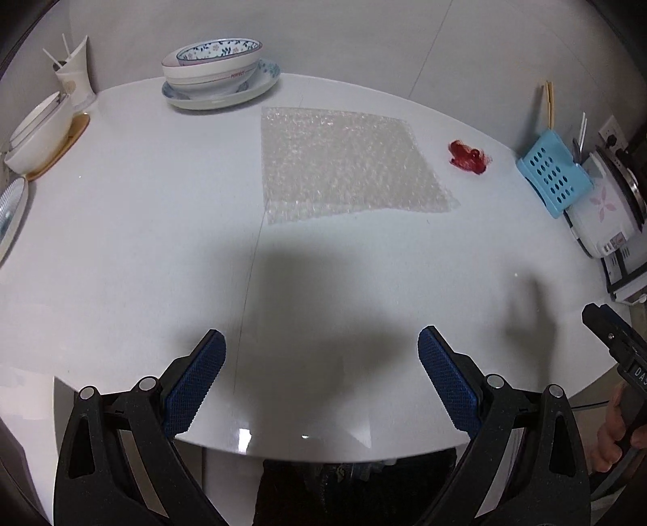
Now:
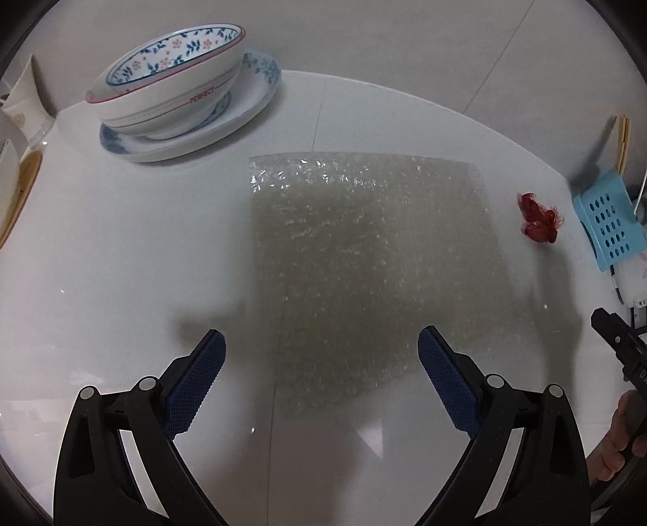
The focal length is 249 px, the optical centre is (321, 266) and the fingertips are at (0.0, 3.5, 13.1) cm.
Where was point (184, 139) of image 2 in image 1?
[221, 97]
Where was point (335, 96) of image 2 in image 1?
[313, 87]
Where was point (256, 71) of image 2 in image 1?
[264, 71]
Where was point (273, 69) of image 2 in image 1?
[276, 69]
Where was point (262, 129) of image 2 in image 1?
[267, 101]
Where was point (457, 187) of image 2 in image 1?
[395, 132]
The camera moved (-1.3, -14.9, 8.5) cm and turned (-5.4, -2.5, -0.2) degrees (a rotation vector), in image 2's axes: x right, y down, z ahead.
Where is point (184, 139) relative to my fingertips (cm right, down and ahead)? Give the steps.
Same point in image 1: (221, 97)
Lens distortion: too large to triangulate
Depth by eye: about 15.5 cm
Right of the camera: about -10.7 cm
Down from the camera: about -9.9 cm
From the fingertips = (right, down, depth) - fingertips = (-10.7, -9.9, 15.5) - (0.0, 3.5, 13.1) = (-10.7, -13.4, 2.4) cm
Between the fingers? no
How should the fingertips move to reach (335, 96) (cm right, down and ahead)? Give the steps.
Same point in image 1: (313, 87)
Lens distortion: too large to triangulate
Depth by eye: about 23.3 cm
Right of the camera: about 1.5 cm
Down from the camera: about -19.1 cm
From the fingertips = (right, down, depth) - fingertips = (1.5, -19.1, 23.3) - (0.0, 3.5, 13.1) = (1.5, -22.6, 10.2) cm
Between the fingers? no
